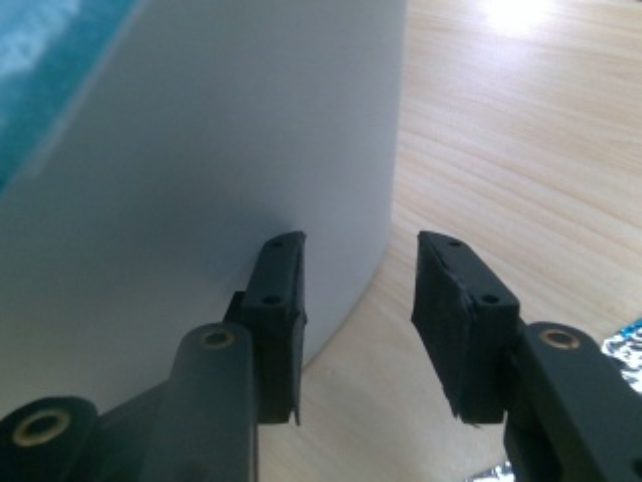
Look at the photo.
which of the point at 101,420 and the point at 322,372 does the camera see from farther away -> The point at 322,372.
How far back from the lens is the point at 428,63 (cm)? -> About 29.9 cm.
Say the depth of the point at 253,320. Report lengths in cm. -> About 7.4 cm.
